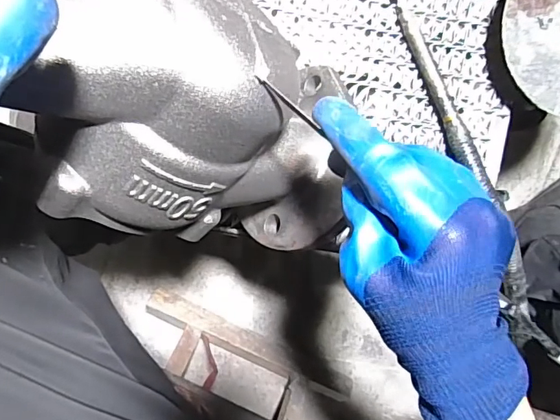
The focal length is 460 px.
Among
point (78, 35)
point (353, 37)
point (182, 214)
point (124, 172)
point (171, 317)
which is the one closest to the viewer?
point (78, 35)

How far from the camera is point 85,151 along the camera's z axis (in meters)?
0.256

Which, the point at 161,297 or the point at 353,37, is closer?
the point at 353,37

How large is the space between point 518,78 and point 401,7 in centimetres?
13.3

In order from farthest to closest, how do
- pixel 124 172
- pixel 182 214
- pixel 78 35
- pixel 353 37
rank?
pixel 353 37 > pixel 182 214 > pixel 124 172 > pixel 78 35

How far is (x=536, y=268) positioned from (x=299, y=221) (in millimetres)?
330

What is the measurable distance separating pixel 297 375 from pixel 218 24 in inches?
21.69

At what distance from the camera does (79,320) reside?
1.060ft

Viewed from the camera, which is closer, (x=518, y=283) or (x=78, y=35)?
(x=78, y=35)

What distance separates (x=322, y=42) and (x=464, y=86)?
0.505 feet

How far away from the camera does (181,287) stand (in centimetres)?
67.2

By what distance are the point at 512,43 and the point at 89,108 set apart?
0.379 meters

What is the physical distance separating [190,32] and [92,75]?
2.03 inches

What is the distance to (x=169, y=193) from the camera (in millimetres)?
273

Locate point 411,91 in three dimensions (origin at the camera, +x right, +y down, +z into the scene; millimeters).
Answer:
(135, -123, 459)

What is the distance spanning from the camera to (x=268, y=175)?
0.329m

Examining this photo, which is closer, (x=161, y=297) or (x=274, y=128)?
(x=274, y=128)

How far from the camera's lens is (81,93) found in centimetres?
22.3

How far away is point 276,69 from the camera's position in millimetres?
253

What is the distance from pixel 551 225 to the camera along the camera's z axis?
593 mm

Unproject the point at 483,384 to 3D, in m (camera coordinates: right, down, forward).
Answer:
(0.100, 0.085, 0.230)

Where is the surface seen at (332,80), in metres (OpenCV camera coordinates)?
(0.044, -0.108, 0.374)

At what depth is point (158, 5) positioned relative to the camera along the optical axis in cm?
22.0
